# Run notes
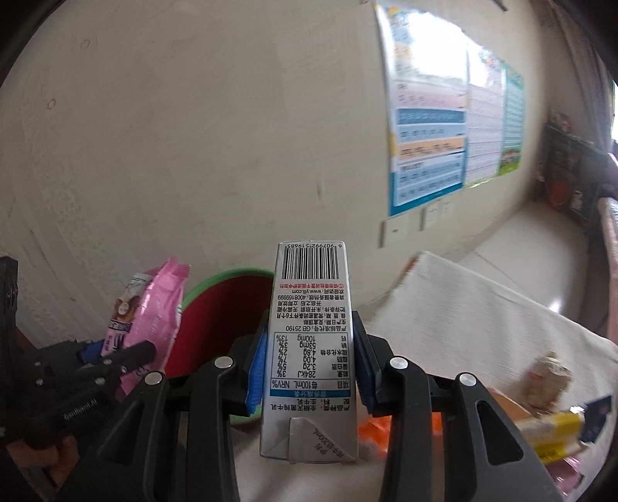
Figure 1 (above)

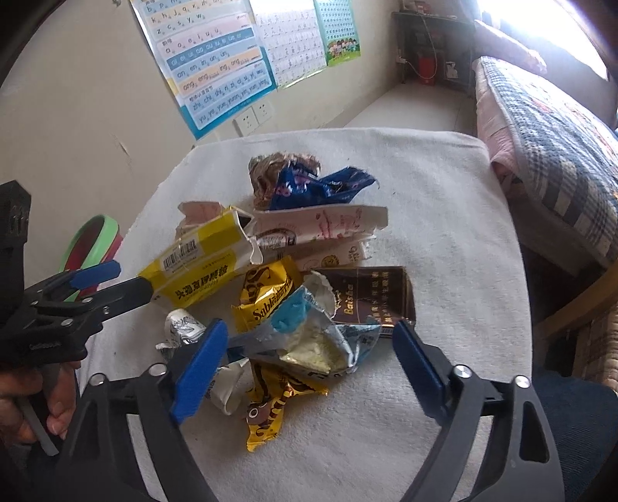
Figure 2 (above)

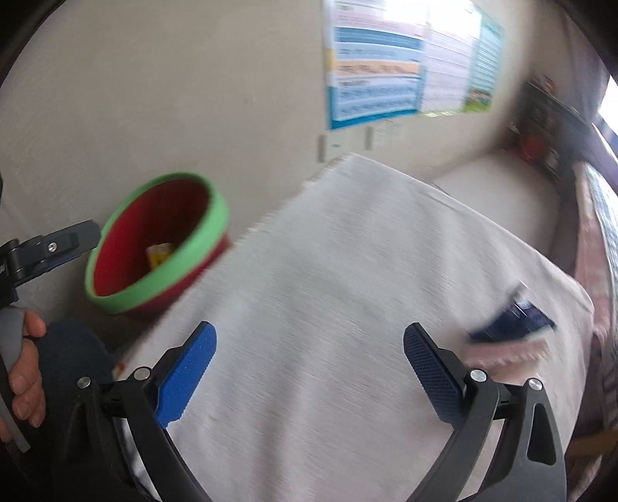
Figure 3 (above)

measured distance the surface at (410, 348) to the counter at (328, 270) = 14.9 centimetres
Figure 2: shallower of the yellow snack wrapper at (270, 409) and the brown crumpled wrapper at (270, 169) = the yellow snack wrapper
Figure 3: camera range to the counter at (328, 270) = 24.2 centimetres
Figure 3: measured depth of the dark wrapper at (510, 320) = 15.5 centimetres
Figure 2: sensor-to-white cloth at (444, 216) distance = 21.0 centimetres
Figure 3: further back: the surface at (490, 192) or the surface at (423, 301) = the surface at (490, 192)
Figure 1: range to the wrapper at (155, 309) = 16.4 centimetres
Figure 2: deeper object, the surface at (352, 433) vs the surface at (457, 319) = the surface at (457, 319)
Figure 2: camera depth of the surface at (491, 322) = 14.7 centimetres
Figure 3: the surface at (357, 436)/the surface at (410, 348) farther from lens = the surface at (357, 436)
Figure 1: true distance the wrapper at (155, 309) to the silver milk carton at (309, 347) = 14.6 centimetres
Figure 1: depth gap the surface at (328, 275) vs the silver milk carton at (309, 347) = 2.2 centimetres
